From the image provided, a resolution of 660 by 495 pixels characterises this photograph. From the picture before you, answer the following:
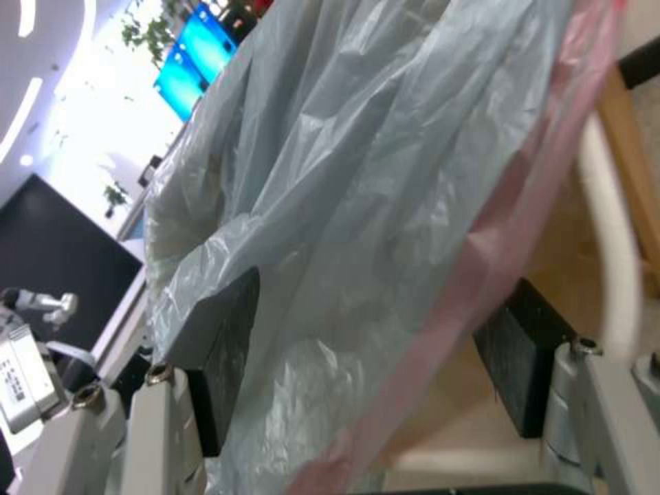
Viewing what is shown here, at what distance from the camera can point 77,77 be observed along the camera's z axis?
4974 millimetres

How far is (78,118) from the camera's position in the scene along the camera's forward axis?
5.10 m

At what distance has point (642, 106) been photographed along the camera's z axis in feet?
1.94

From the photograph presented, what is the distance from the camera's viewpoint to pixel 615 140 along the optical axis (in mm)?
333

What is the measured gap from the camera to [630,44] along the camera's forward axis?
0.60 metres

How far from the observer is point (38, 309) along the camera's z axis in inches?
100.24

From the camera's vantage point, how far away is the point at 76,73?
4.97m
